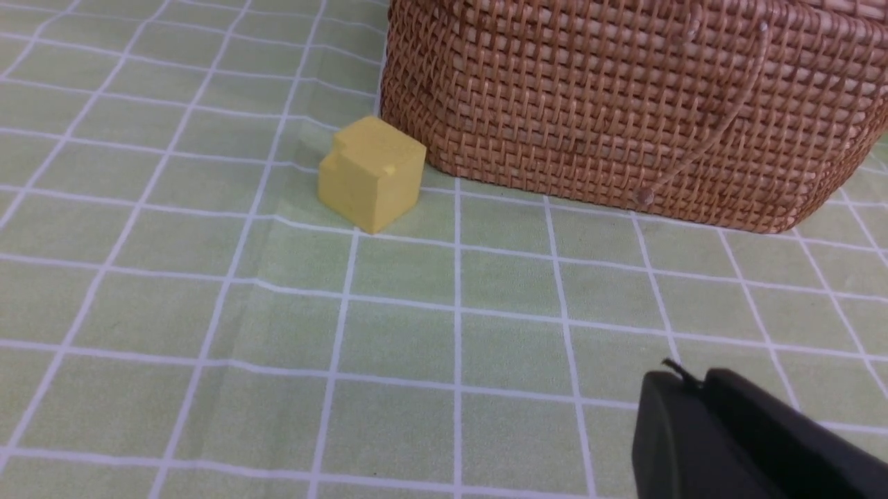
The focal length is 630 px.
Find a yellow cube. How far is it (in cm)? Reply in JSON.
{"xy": [372, 173], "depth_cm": 27.9}
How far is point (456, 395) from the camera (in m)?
0.248
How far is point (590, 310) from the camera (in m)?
0.292
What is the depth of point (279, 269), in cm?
27.7
